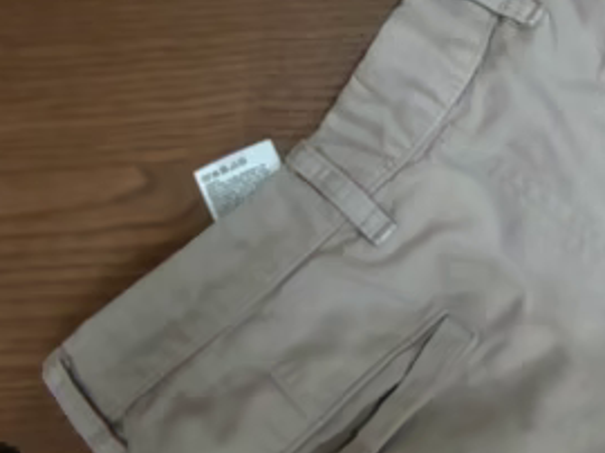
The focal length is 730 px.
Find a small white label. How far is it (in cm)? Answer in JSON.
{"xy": [231, 178], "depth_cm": 32.1}
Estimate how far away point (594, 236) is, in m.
0.32
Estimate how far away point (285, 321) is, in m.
0.32
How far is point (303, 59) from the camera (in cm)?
32.4
